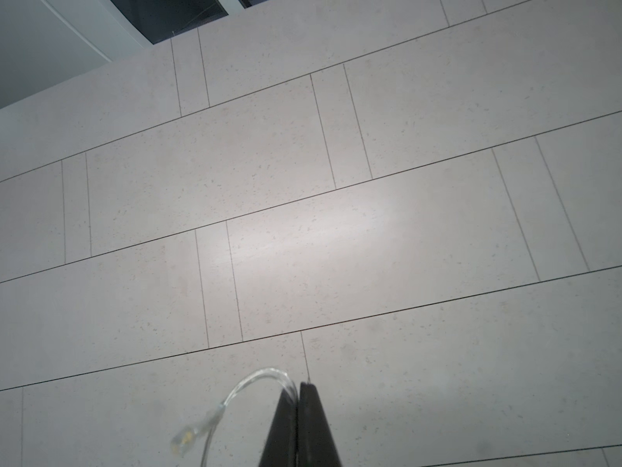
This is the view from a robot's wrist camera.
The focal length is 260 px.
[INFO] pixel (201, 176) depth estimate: 0.29 m.
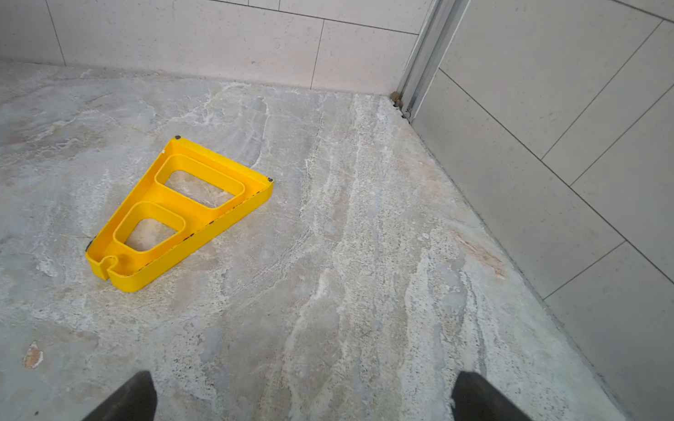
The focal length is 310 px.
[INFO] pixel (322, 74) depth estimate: 0.45 m.
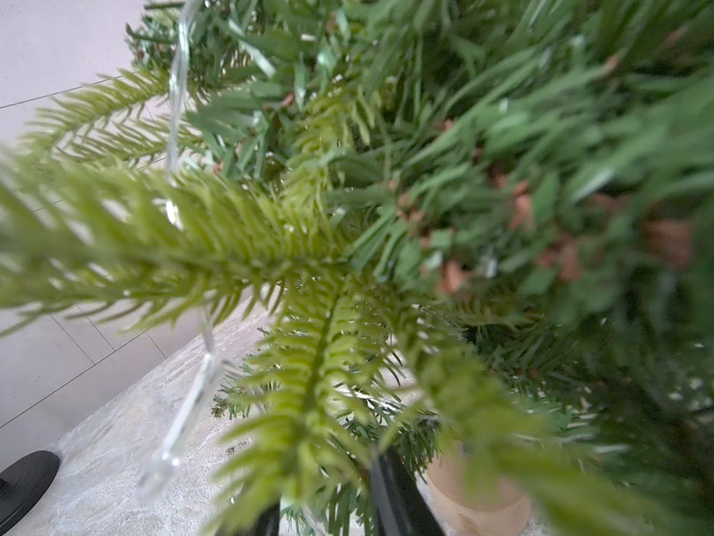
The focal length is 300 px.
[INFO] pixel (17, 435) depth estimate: 0.44 m.
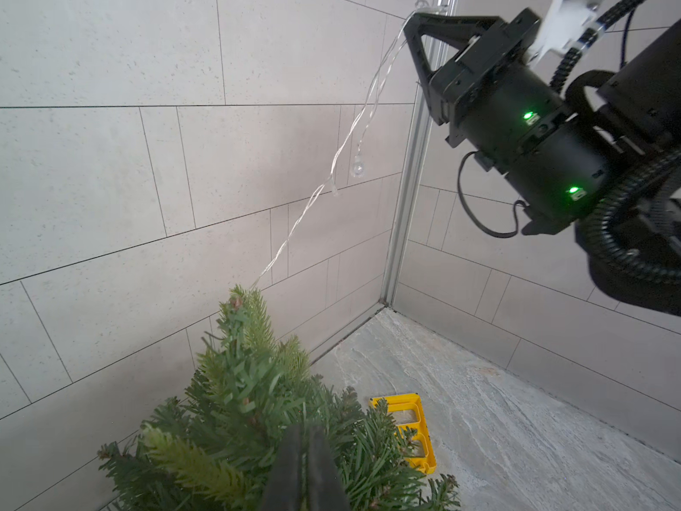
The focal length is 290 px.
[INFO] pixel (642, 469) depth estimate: 0.50 m.
